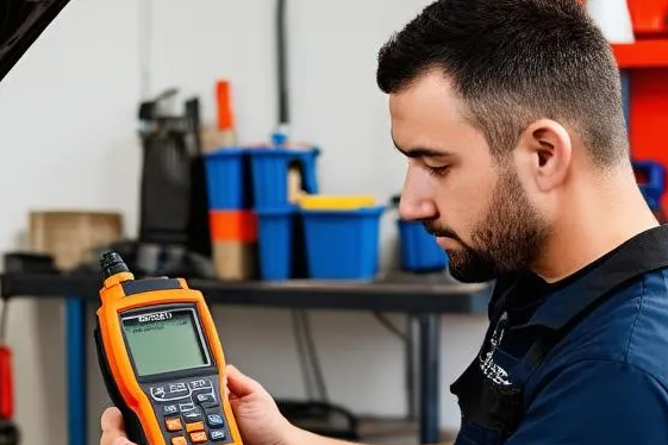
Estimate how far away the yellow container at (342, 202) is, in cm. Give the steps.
Edge pixels: (297, 202), (377, 203)
True span ≈ 22.6 cm
Span in the image = √((377 - 297)² + (203 - 202)²) = 80 px
Focal length ≈ 1600 px
Distance from the camera = focal length × true span / span in the image = 1600 × 22.6 / 80 = 452.0 cm
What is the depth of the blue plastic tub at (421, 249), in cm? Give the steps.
Edge pixels: (418, 222), (418, 273)
True span ≈ 14.8 cm
Span in the image = 273 - 222 = 51 px
Distance from the camera = focal length × true span / span in the image = 1600 × 14.8 / 51 = 464.3 cm
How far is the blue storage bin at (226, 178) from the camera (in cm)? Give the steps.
Edge pixels: (226, 147), (226, 210)
True span ≈ 18.7 cm
Span in the image = 210 - 147 = 63 px
Distance from the camera = focal length × true span / span in the image = 1600 × 18.7 / 63 = 474.9 cm
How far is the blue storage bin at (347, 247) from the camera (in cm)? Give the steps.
Edge pixels: (303, 241), (379, 241)
True span ≈ 21.5 cm
Span in the image = 379 - 303 = 76 px
Distance from the camera = focal length × true span / span in the image = 1600 × 21.5 / 76 = 452.6 cm
